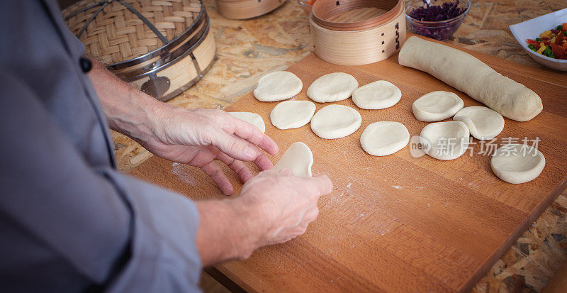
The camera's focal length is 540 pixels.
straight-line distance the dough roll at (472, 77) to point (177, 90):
20 inches
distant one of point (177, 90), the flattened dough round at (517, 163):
point (177, 90)
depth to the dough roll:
32 inches
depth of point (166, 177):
31 inches
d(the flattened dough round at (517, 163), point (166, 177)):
19 inches
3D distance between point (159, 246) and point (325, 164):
14 inches
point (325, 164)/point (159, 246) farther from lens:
point (325, 164)
